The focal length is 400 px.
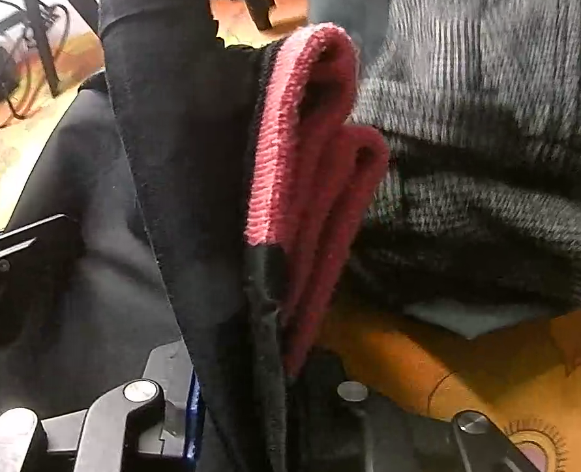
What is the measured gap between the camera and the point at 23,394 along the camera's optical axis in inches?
5.53

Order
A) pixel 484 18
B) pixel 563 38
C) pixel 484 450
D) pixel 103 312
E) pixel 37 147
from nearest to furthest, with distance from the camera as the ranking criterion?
pixel 484 450, pixel 563 38, pixel 484 18, pixel 103 312, pixel 37 147

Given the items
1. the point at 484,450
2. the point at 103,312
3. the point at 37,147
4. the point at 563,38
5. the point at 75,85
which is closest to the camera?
the point at 484,450

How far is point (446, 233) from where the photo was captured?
0.127 meters

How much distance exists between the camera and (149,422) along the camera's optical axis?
72mm

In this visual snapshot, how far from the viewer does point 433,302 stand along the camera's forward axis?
0.145 metres

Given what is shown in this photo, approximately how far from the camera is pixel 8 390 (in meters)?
0.142

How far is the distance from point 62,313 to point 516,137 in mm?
188

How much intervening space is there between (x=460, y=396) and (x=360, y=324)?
0.171 ft

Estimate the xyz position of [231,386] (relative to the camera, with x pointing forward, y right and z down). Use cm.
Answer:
(7.4, -1.1, 2.9)

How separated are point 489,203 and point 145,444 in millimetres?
114

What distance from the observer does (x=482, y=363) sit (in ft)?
0.468

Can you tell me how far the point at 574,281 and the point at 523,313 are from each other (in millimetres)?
24

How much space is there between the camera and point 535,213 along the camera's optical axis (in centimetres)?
11.0

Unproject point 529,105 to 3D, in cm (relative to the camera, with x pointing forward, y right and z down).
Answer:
(10.6, 7.6, -3.9)

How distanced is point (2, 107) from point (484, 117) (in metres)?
0.504

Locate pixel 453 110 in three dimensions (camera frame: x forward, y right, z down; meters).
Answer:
(0.116, 0.052, -0.038)

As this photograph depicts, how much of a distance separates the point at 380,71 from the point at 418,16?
0.114 feet

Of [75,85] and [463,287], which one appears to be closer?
[463,287]

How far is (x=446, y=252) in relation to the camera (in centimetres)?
13.1

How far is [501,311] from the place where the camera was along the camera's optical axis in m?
0.133

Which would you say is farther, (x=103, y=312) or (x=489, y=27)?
(x=103, y=312)

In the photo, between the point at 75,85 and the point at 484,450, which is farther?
the point at 75,85
